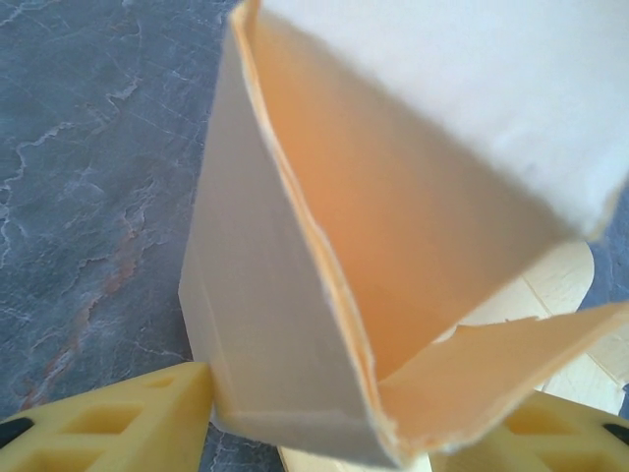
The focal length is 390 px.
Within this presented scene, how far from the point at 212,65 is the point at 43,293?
0.110 meters

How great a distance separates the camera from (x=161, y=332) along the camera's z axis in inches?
4.80

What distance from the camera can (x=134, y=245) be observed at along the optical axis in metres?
0.126

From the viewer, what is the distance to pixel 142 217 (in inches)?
5.14

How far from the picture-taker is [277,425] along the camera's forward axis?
0.074 metres

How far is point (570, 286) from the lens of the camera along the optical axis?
0.762 feet

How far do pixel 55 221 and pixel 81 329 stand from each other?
0.112 feet

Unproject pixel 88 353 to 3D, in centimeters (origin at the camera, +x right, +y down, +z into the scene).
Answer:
(-6.4, 3.4, 11.1)

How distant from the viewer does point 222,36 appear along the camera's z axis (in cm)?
17.2

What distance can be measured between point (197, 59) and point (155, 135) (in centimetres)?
4.3

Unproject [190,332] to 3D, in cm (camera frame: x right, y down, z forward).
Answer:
(-3.7, 3.0, 11.9)

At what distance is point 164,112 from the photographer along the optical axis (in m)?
0.147

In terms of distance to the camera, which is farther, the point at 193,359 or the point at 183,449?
the point at 193,359

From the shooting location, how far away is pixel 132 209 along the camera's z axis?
12.9 centimetres

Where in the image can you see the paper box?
[286, 325]

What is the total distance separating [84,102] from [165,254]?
60 mm

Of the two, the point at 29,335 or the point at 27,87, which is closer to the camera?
the point at 29,335

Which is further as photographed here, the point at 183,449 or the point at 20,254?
the point at 20,254
